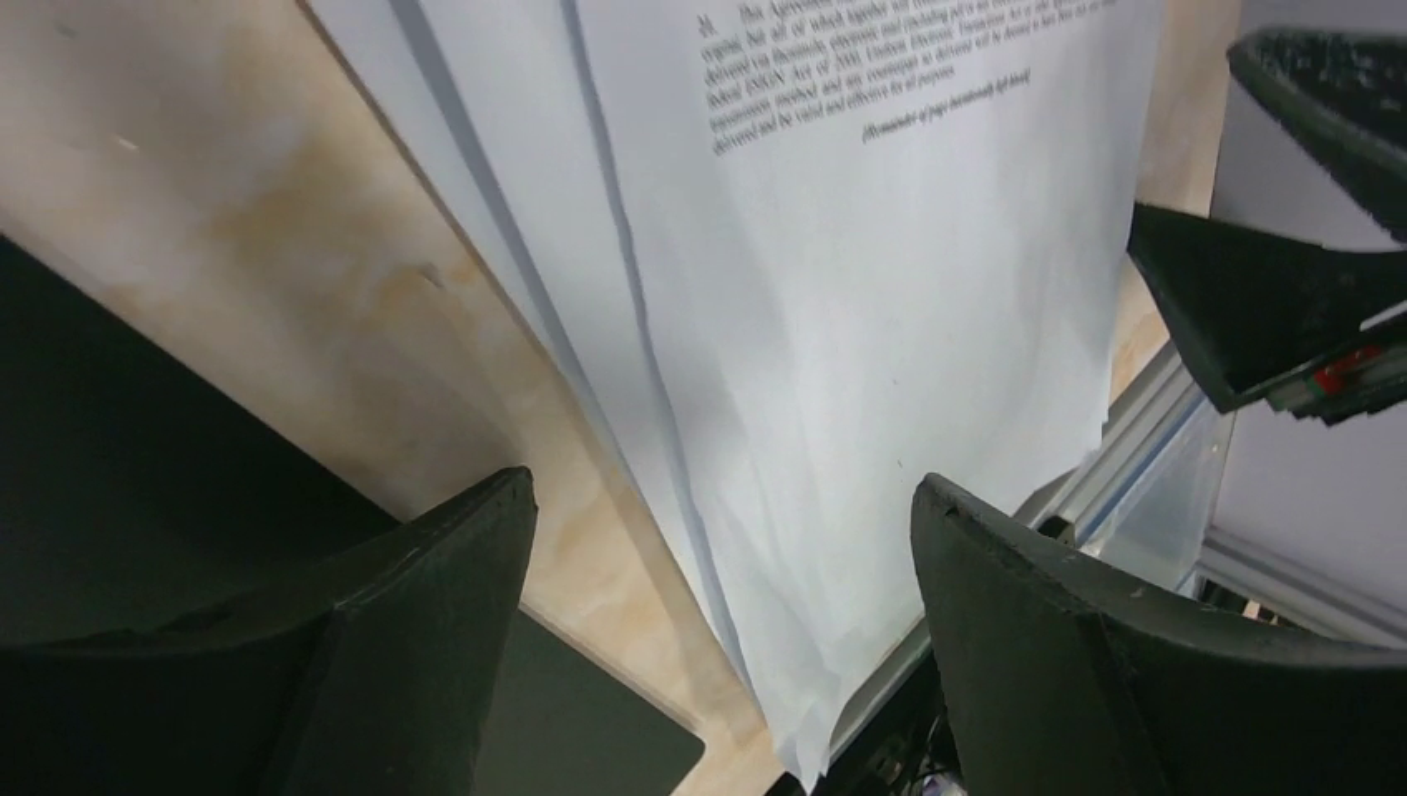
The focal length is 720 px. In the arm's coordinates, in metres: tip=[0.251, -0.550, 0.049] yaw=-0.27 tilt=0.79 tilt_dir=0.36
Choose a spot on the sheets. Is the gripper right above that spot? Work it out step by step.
Sheets: pixel (863, 315)
Spot straight below the gripper: (640, 441)
Error right in the image ≈ 0.074 m
Error up in the image ≈ 0.016 m
Image right, in the arm's axes = (cos(yaw), sin(yaw)) = (cos(-0.27), sin(-0.27)) = (0.964, -0.267)
Image up, in the arm's axes = (-sin(yaw), cos(yaw)) = (0.267, 0.964)
Move = error right × image right + error up × image up = 0.074 × (0.964, -0.267) + 0.016 × (0.267, 0.964) = (0.076, -0.004) m
Goal = tip + move = (0.251, -0.550) + (0.076, -0.004) = (0.327, -0.554) m
Distance to move = √(0.076² + (-0.004)²) = 0.076 m
Lined up (within 0.02 m)? 0.076 ≥ 0.02, so no
